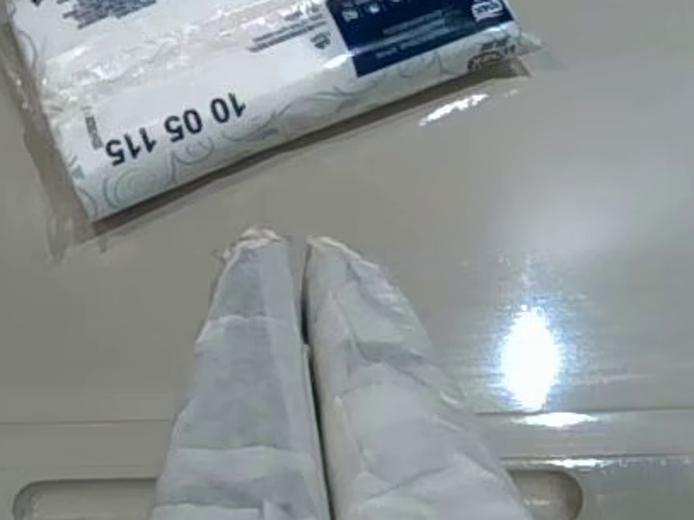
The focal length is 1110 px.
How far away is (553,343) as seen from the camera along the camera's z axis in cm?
46.2

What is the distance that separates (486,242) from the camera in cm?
47.0

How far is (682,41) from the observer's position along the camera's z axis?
19.73 inches

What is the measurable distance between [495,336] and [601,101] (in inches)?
4.41

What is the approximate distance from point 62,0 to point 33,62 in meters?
0.03

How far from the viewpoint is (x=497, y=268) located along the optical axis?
468mm

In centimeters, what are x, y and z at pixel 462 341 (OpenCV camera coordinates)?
(4.5, 3.3, 45.8)

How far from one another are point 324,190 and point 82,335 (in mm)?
117

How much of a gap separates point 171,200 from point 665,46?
220mm

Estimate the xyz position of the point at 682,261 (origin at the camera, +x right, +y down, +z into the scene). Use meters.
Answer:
(0.134, 0.001, 0.476)

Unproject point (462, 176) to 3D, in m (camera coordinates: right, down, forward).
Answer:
(0.046, -0.034, 0.476)

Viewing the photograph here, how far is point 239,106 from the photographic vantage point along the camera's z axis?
1.417 ft

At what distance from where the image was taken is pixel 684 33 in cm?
50.2

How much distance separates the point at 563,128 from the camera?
0.49 metres

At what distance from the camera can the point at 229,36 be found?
1.444 ft

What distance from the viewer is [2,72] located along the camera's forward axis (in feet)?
1.54
